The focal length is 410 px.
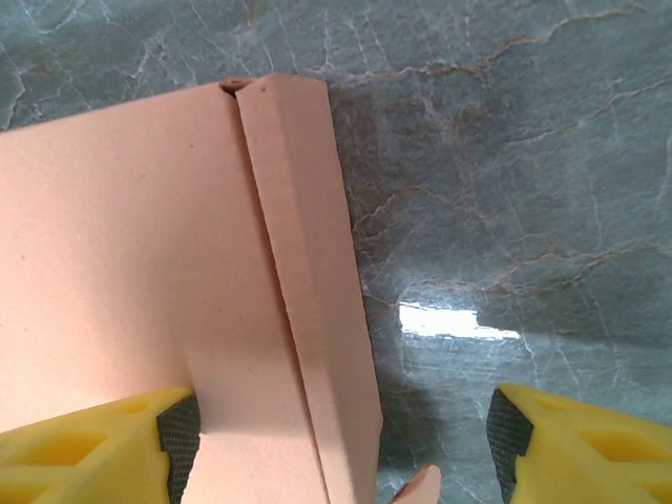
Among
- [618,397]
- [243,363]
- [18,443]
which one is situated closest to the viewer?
[18,443]

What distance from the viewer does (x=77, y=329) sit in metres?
0.095

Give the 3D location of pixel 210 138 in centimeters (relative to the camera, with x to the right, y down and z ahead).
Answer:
(-2.3, -2.0, 7.3)

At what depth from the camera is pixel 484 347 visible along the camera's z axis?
113mm

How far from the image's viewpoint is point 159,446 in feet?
0.248

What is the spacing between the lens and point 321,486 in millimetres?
95

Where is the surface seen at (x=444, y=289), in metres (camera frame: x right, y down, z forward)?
(0.028, 0.011, 0.110)

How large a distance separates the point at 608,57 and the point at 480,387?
8.8cm

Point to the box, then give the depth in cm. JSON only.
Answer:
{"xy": [137, 263], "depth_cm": 8.5}

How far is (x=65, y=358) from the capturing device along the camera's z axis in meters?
0.099

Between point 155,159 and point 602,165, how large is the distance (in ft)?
0.309

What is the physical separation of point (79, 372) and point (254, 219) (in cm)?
6.4

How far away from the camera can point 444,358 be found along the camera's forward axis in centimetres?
11.7

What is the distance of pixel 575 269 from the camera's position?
10.0 centimetres

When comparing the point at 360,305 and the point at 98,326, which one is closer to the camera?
the point at 98,326

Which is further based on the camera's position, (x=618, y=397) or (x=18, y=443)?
(x=618, y=397)

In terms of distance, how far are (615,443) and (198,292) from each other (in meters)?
0.082

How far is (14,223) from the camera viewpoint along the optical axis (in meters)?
0.089
